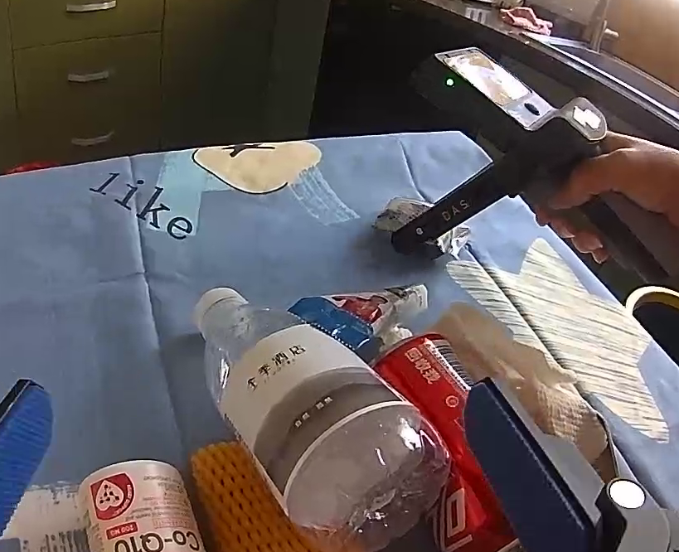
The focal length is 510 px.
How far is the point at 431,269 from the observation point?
1.331 feet

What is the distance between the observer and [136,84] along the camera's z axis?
141.4cm

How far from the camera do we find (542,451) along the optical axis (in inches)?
3.42

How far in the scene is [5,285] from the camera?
0.284m

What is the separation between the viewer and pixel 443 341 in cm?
24.9

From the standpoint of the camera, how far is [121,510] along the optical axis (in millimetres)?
171

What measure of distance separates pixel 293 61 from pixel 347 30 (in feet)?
0.981

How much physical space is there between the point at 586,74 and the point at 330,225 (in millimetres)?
734

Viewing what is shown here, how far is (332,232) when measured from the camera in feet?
1.363

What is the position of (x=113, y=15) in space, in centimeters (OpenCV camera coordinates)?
(-62.8, -75.4, 122.5)

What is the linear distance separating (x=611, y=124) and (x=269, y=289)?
31.77 inches

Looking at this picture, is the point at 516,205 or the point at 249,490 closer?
the point at 249,490

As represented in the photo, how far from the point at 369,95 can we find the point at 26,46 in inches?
38.55

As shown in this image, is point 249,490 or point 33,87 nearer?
point 249,490

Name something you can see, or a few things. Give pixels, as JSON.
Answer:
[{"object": "clear plastic bottle", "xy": [305, 413]}, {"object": "red can", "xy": [455, 442]}]

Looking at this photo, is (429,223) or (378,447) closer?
(378,447)

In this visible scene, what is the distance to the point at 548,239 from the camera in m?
0.488

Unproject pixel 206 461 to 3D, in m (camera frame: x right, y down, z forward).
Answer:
(-0.060, 0.089, 0.227)
